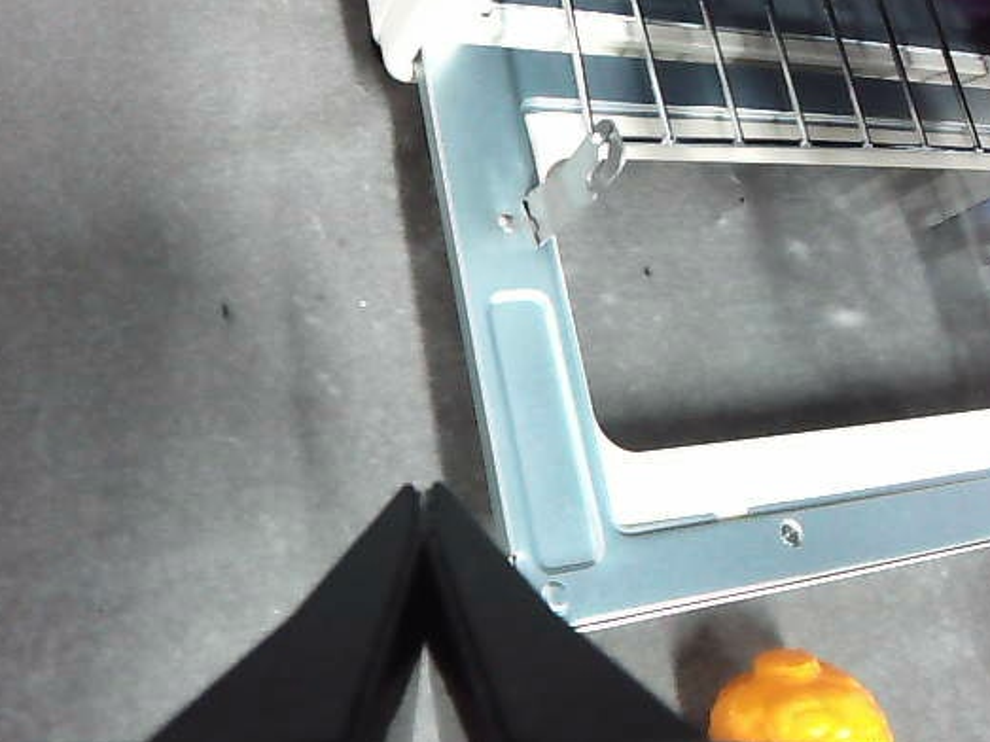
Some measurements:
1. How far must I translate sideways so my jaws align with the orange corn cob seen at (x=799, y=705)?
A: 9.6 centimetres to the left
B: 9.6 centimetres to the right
B
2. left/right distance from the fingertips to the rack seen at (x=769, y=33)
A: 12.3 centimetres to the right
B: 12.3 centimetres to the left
A
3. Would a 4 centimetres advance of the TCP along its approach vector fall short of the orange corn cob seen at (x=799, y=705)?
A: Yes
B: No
A
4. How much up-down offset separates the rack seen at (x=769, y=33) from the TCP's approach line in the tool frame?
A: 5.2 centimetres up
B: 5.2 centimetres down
A
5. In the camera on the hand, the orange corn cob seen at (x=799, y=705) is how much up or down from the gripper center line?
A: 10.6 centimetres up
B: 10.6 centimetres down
B
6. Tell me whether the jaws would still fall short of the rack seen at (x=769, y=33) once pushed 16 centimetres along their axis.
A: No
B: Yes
B
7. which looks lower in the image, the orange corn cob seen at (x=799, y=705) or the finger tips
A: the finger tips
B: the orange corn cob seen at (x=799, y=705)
B
